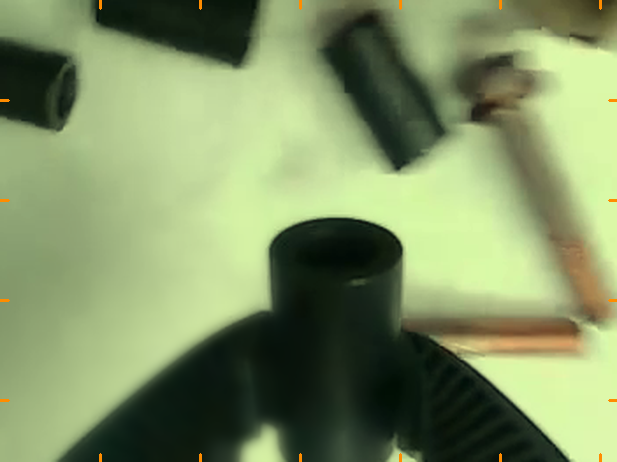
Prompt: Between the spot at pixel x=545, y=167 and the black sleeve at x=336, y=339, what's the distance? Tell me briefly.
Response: ~88 mm

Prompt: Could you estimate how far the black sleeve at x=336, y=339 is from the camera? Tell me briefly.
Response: Roughly 120 mm from the viewpoint.

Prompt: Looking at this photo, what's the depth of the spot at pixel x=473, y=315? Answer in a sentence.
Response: The spot at pixel x=473, y=315 sits about 207 mm away.

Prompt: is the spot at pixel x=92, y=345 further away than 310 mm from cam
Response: no

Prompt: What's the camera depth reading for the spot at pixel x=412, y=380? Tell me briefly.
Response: Close to 127 mm.

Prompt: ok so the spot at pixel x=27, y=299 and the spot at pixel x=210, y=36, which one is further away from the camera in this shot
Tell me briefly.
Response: the spot at pixel x=27, y=299

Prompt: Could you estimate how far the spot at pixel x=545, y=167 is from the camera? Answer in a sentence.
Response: It's 184 mm away.

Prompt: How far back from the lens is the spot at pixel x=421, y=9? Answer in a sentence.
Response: The camera is 183 mm from the spot at pixel x=421, y=9.

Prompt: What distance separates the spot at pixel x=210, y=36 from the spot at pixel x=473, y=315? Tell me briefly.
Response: Close to 97 mm.

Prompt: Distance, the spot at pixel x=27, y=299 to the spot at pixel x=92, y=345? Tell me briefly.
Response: Looks like 20 mm.

